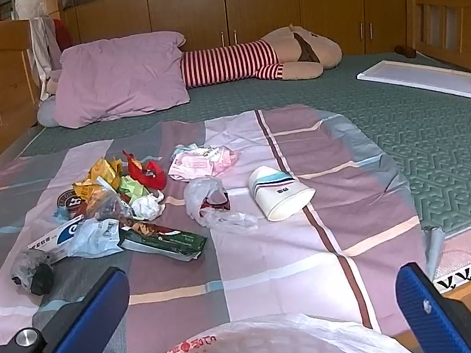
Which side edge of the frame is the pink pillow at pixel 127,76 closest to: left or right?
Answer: Left.
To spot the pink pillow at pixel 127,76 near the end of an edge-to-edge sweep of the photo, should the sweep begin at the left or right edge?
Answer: Right.
